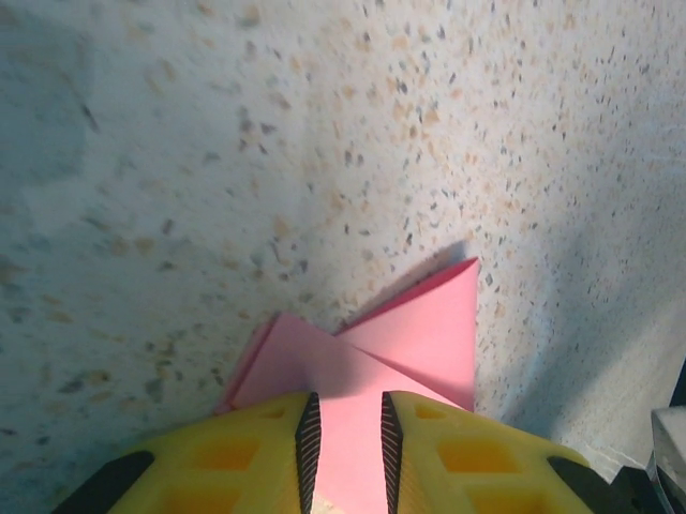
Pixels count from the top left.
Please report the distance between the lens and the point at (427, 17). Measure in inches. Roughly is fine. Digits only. 3
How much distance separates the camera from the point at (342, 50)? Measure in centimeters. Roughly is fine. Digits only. 7
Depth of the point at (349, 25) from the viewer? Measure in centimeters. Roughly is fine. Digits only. 7
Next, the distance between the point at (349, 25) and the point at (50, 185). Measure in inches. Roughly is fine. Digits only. 2
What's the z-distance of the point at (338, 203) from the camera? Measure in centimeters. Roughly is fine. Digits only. 8
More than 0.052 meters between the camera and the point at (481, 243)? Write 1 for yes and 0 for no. 1
